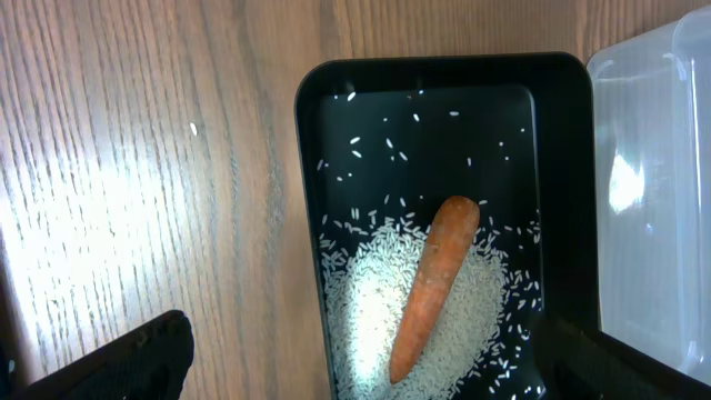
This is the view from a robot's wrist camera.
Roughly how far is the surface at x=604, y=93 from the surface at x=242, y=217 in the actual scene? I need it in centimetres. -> 26.7 cm
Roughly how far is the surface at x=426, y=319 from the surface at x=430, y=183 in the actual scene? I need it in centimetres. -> 8.9 cm
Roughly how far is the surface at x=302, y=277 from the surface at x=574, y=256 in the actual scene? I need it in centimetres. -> 18.9 cm
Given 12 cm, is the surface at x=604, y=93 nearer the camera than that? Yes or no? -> No
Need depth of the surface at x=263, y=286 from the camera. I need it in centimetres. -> 22.8 cm
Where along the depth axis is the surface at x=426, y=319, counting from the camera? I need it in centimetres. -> 23.1 cm
